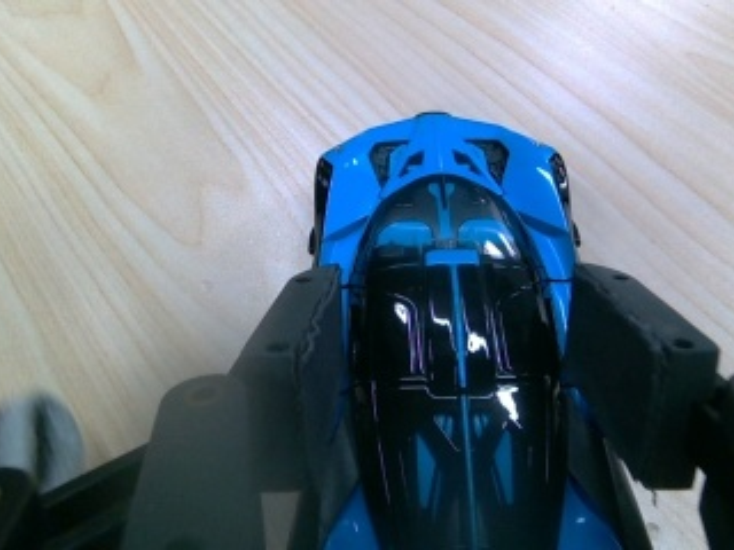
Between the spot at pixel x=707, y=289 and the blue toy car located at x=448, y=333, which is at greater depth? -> The spot at pixel x=707, y=289.
